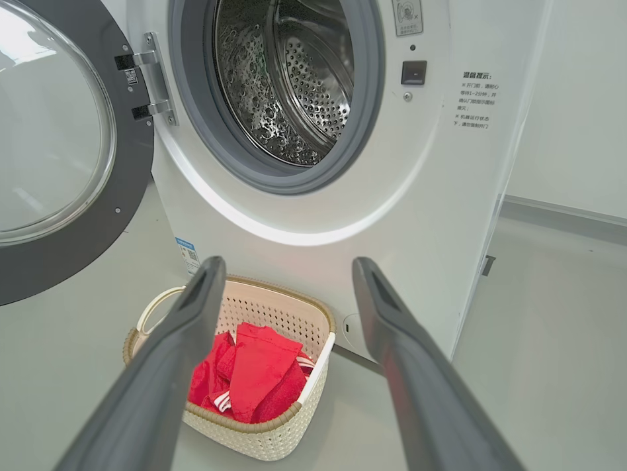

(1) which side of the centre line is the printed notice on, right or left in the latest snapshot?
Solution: right
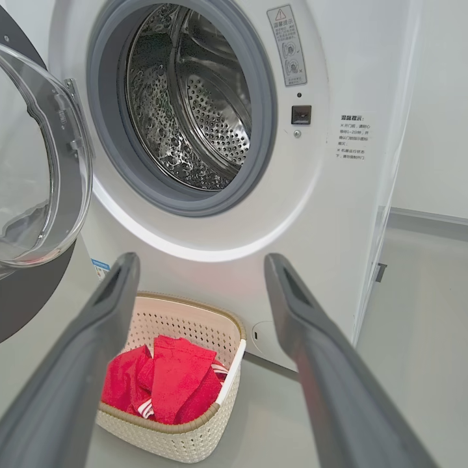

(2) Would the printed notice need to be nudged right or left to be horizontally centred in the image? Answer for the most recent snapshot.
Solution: left
